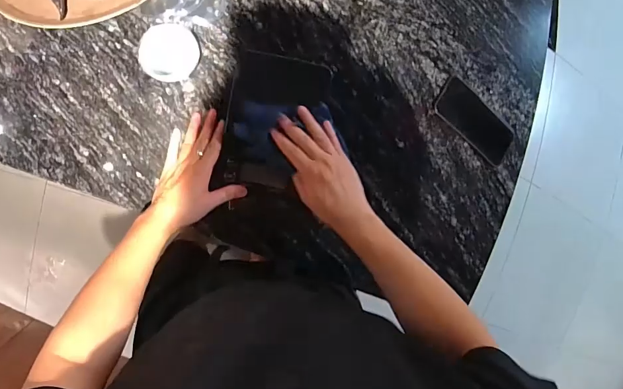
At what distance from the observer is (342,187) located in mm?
497

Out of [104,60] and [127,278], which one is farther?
[104,60]

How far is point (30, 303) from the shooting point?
1.331 meters

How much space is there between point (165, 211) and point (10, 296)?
4.601ft

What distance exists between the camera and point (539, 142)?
63.32 inches

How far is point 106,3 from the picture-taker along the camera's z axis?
49.3 centimetres

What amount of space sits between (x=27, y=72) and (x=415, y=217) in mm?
635

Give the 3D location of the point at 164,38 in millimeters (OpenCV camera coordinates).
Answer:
(-173, -202, 462)

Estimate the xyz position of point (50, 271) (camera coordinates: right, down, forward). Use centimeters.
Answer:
(-102.3, 29.3, 134.1)

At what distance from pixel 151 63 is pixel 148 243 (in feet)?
0.771

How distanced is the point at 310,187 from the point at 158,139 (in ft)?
0.741

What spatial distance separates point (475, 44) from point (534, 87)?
0.467 feet

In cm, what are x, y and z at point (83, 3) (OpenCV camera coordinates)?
(-31.2, -29.8, 48.4)

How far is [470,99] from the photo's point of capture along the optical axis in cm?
109.3

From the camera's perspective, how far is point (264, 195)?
0.646 meters

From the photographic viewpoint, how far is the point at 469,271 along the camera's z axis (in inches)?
25.46

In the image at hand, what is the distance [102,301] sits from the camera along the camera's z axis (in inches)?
13.67

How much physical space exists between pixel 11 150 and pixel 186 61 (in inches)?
12.29

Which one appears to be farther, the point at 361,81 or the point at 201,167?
the point at 361,81

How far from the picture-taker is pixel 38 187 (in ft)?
4.242

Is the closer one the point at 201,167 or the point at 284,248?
the point at 201,167
